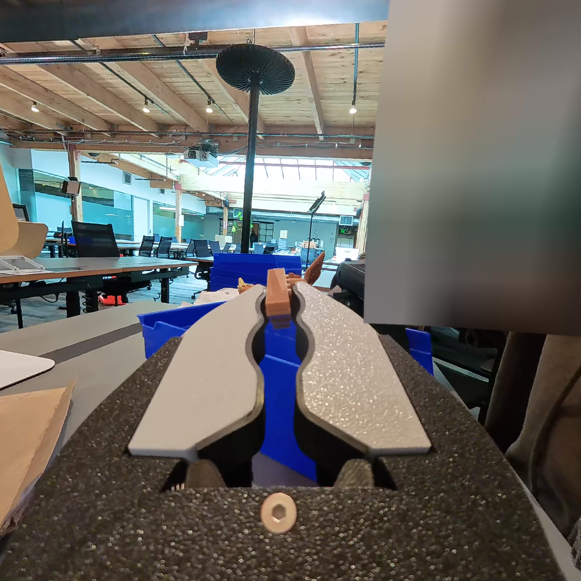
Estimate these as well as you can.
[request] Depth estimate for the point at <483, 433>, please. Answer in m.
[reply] Its depth is about 0.065 m.
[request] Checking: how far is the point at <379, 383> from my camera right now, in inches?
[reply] Close to 3.0 in.
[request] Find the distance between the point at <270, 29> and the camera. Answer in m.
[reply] The camera is 3.463 m from the point at <270, 29>.
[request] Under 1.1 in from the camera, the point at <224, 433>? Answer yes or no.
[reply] no
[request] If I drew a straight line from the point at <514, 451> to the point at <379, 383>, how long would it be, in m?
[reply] ~0.325 m
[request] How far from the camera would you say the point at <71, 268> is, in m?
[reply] Somewhere near 1.920 m.
